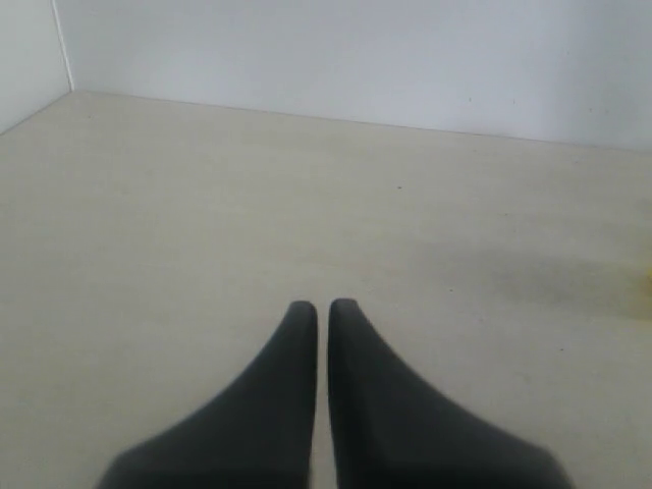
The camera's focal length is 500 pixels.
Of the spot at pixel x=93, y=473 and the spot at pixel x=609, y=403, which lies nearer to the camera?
The spot at pixel x=93, y=473
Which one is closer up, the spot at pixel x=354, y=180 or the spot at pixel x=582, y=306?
The spot at pixel x=582, y=306
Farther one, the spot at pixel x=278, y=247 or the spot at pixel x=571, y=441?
The spot at pixel x=278, y=247
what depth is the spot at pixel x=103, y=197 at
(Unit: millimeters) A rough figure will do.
~478 millimetres
